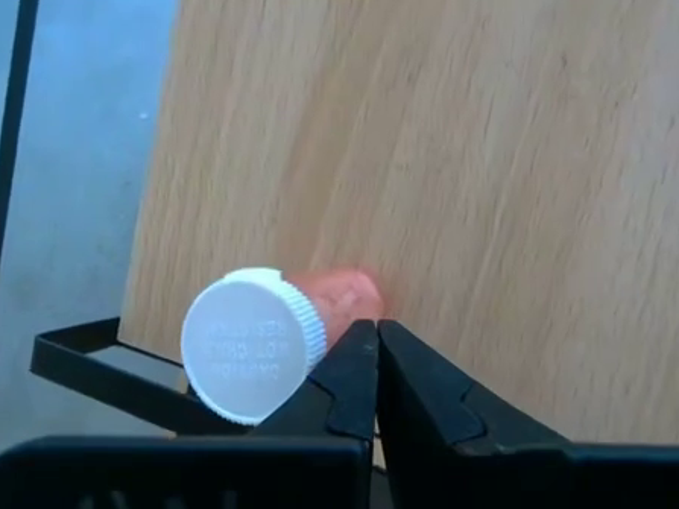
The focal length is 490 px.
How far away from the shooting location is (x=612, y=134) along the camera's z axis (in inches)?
4.76

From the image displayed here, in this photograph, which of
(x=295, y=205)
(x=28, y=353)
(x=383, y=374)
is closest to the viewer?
(x=383, y=374)

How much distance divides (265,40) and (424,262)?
8.0 centimetres

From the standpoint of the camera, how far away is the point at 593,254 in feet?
0.406

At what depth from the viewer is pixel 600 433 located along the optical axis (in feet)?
0.410

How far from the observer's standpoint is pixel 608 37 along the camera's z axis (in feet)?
0.393

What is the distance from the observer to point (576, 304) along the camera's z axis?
12.5 centimetres

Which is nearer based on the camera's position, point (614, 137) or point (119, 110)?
point (614, 137)

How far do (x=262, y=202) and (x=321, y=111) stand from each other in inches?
1.26

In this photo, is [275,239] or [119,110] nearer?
[275,239]

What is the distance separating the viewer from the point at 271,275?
93 mm

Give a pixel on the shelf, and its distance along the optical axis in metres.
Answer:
(479,161), 0.130 metres

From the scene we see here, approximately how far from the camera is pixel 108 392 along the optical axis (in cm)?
13.1

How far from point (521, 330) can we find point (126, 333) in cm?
12.5

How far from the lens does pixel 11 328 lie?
4.610 feet

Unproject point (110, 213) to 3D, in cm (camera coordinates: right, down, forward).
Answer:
(-60.6, -10.8, 128.5)

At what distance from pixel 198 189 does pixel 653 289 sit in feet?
0.423

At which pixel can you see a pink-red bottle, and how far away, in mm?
(266, 338), 86 mm

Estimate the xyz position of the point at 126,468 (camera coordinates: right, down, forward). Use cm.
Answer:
(-1.5, 1.5, 3.4)
